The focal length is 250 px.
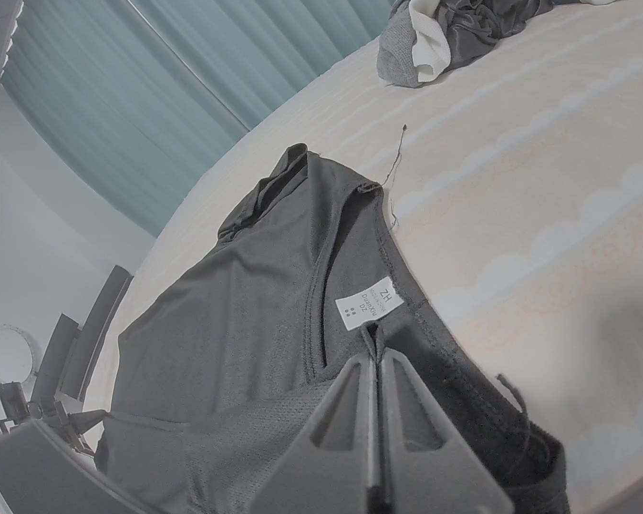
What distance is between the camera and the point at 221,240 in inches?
13.11

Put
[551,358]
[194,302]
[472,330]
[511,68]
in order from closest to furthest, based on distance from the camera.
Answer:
[551,358]
[472,330]
[511,68]
[194,302]

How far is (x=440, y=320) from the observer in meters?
0.099

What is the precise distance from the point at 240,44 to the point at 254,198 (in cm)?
151.9

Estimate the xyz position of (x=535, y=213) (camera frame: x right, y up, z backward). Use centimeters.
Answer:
(9.9, 1.8, -8.7)

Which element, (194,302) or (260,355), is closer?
(260,355)

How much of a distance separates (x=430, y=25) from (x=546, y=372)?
333 millimetres

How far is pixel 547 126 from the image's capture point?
99mm

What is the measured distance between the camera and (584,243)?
0.066m

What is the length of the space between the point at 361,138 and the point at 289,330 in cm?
21.1

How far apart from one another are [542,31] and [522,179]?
26.9 cm

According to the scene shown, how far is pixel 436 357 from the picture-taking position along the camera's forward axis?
0.302ft

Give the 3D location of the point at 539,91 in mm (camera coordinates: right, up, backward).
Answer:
(159, 122, -113)

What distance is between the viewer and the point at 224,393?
0.539 feet

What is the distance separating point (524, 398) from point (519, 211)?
84 millimetres

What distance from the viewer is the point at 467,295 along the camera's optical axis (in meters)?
0.096

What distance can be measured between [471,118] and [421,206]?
0.304 feet

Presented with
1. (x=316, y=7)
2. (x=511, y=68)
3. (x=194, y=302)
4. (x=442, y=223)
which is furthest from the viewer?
(x=316, y=7)

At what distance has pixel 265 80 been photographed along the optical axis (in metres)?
1.318

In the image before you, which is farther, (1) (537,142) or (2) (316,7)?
(2) (316,7)

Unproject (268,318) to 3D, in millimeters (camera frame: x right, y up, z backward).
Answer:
(-38, -44, -176)

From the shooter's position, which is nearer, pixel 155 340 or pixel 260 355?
pixel 260 355

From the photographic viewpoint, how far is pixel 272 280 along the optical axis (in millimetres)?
198
